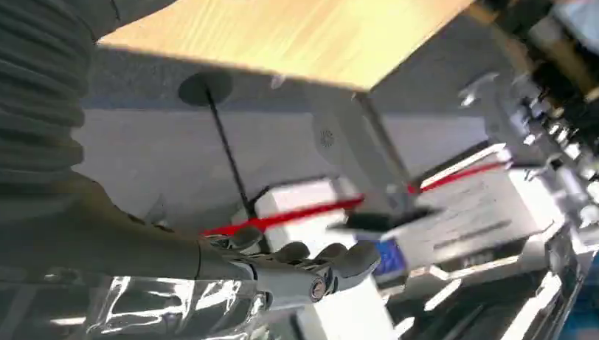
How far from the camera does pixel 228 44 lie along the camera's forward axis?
0.409 metres

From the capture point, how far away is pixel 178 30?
36.1 cm

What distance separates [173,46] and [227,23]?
2.76 inches

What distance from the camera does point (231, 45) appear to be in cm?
41.3

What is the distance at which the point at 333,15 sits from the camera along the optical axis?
433 mm

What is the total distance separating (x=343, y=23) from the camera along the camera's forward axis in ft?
1.494

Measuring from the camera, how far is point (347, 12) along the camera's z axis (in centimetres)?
43.9

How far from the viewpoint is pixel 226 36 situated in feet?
1.298

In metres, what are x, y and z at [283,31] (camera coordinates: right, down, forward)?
(-0.021, -0.185, 0.426)

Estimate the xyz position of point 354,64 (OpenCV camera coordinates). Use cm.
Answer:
(9.7, -18.7, 56.6)

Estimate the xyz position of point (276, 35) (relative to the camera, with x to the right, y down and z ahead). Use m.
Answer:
(-0.031, -0.180, 0.429)

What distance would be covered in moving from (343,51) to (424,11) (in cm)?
13.9

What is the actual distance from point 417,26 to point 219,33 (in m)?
0.336

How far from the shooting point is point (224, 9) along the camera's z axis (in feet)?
1.178

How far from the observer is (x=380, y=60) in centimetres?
58.5
